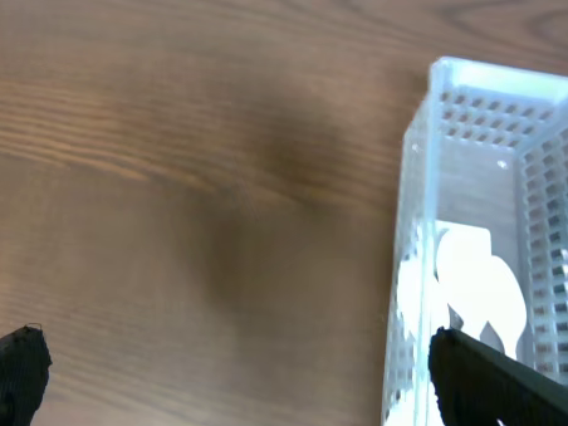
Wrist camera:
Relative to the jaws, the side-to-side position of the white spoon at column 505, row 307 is 22 centimetres right.
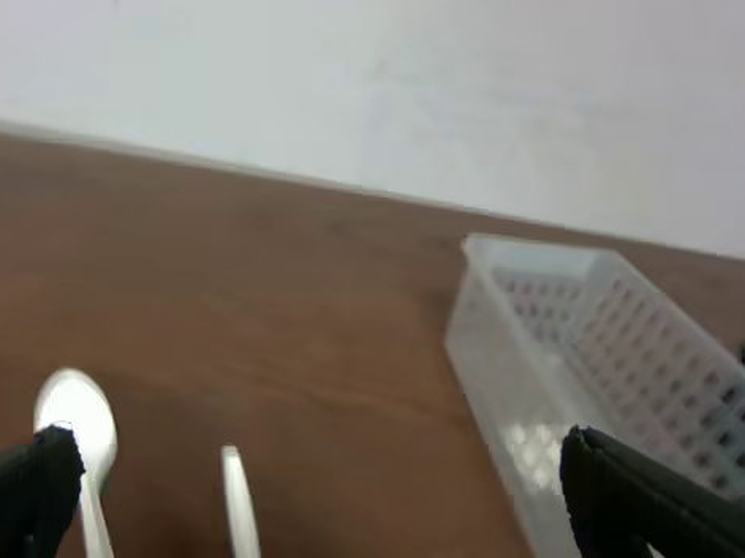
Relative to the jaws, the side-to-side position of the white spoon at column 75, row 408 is 13 centimetres left.
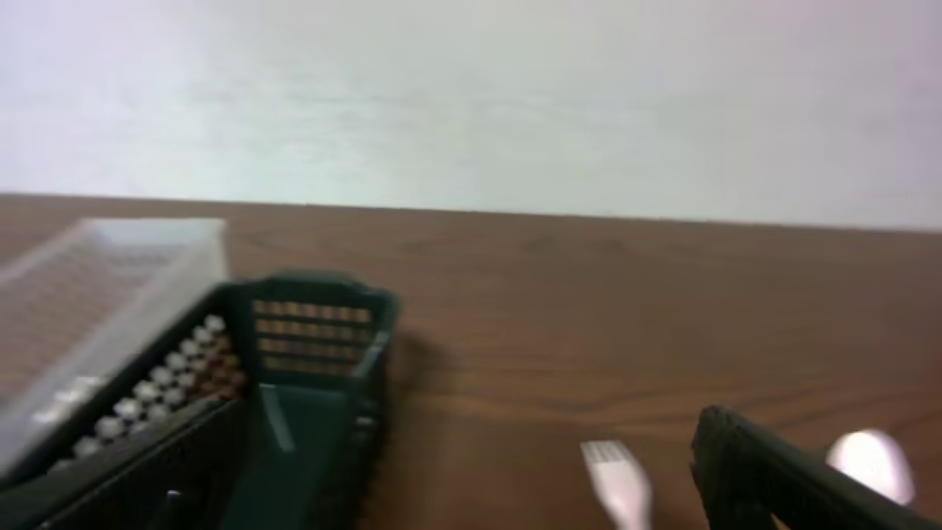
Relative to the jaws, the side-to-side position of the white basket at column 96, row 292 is 31 centimetres left.
